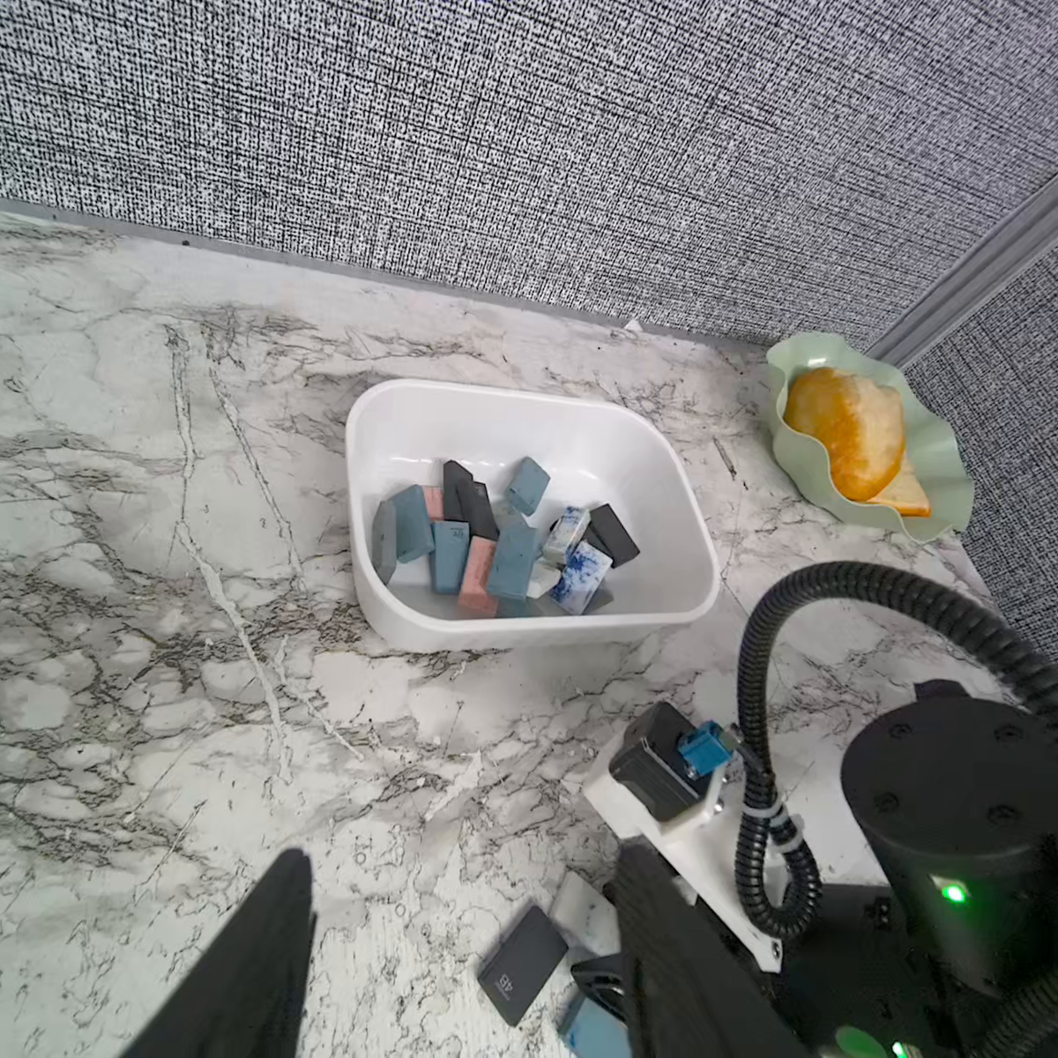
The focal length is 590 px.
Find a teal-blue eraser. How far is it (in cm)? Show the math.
Location: (414, 541)
Edges: (410, 486), (416, 557)
Size in the image = √((416 − 410)² + (557 − 486)²) = 71 px
Physical size ≈ 4.5 cm
Depth = focal length × physical size ÷ size in the image = 590 × 4.5 ÷ 71 = 37.4 cm
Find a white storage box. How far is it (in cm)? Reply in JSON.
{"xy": [603, 453], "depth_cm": 45.3}
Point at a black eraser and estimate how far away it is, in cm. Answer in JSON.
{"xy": [520, 967], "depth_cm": 29.3}
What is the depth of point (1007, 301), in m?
0.651
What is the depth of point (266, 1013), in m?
0.074
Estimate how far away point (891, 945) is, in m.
0.202
